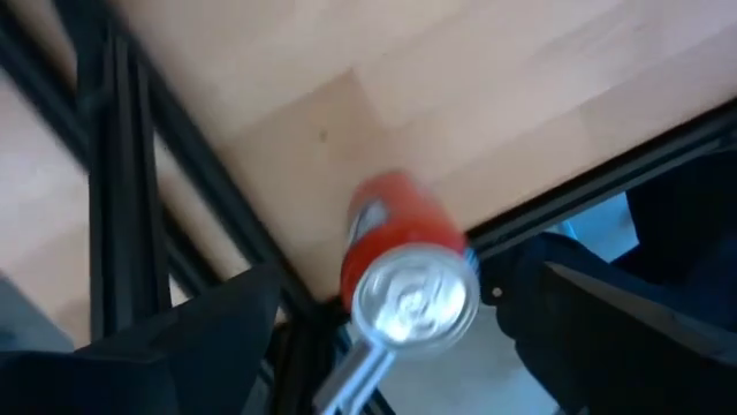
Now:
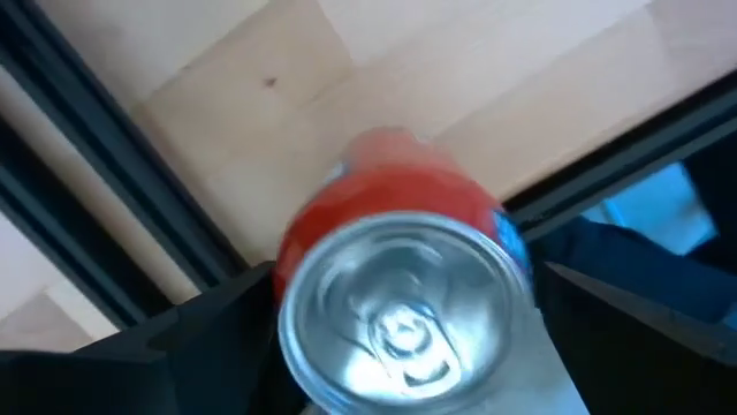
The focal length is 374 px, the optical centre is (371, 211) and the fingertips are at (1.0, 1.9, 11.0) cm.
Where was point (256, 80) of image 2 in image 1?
[312, 134]
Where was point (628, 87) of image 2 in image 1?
[564, 155]
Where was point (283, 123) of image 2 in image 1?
[329, 164]
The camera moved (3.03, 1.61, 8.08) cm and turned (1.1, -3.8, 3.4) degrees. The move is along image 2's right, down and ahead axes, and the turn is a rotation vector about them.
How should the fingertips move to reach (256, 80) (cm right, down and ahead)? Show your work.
Same point in image 1: (312, 134)
Lens distortion: small
With the camera's turn undone = (312, 134) rotated by (-1.1, 3.8, -3.4) degrees = (333, 145)
Shift in x = 333 − 256 = 77 px
Pixels from centre = 333 − 371 = -38 px
Depth = (focal length × move right − pixels from centre × move ahead) ÷ shift = (374 × 3.03 − (-38) × 8.08) ÷ 77 = (1133.22 − (-307.04)) ÷ 77 = 1440.26 ÷ 77 = 18.7 cm
Right of the camera = (x − centre x) × depth ÷ focal length = (256 − 371) × 18.7 ÷ 374 = -5.8 cm
Down from the camera = (y − centre y) × depth ÷ focal length = (80 − 211) × 18.7 ÷ 374 = -6.5 cm
Offset = (right, down, depth) − fingertips = (-5.8, -6.5, 18.7) − (1.0, 1.9, 11.0) = (-6.8, -8.4, 7.7) cm
Between the fingers? no
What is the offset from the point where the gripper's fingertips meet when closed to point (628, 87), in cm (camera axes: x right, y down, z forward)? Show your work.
Same point in image 1: (564, 155)
Lens distortion: small
With the camera's turn undone = (564, 155) rotated by (-1.1, 3.8, -3.4) degrees = (592, 148)
Shift in y = 148 − 87 = 61 px
Pixels from centre = 148 − 211 = -63 px
Depth = (focal length × move down − pixels from centre × move ahead) ÷ shift = (374 × 1.61 − (-63) × 8.08) ÷ 61 = (602.14 − (-509.04)) ÷ 61 = 1111.18 ÷ 61 = 18.2 cm
Right of the camera ≈ 12.6 cm
Down from the camera ≈ -6.2 cm
Offset = (right, down, depth) − fingertips = (12.6, -6.2, 18.2) − (1.0, 1.9, 11.0) = (11.6, -8.1, 7.2) cm
Between the fingers? no
